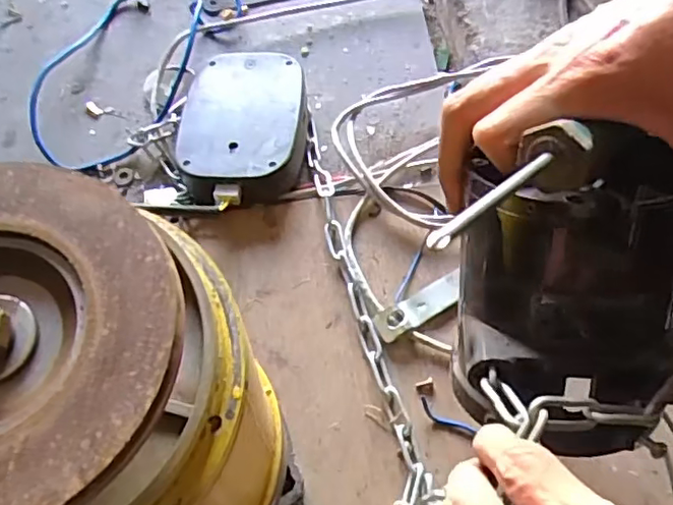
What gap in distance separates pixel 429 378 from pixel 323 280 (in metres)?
0.102

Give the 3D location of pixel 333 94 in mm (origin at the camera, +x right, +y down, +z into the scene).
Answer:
(-2, -145, 554)

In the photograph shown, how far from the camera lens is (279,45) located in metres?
0.581

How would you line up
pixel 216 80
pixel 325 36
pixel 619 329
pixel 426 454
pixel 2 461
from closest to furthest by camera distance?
1. pixel 2 461
2. pixel 619 329
3. pixel 426 454
4. pixel 216 80
5. pixel 325 36

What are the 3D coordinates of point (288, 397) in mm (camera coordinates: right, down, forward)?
(-32, 96, 402)

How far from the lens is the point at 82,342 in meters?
0.133

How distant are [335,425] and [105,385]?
284mm

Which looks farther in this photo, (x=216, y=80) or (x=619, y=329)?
(x=216, y=80)

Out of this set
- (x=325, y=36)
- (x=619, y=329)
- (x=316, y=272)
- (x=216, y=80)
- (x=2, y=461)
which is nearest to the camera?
(x=2, y=461)

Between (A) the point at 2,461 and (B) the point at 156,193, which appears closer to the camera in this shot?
(A) the point at 2,461

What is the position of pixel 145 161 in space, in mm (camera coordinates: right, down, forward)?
(-161, -77, 512)

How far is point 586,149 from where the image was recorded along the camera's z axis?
226mm

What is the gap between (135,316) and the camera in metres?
0.136

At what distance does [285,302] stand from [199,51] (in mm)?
279

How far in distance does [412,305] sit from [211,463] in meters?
0.287

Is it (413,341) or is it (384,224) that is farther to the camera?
(384,224)

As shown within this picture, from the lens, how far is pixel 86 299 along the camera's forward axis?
0.451 ft

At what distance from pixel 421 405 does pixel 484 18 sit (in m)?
0.366

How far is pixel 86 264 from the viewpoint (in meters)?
0.141

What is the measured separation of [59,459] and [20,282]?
47 millimetres

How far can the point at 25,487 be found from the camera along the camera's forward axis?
120 mm

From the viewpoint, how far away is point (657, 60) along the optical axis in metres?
0.230

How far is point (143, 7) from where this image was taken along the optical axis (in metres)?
0.603
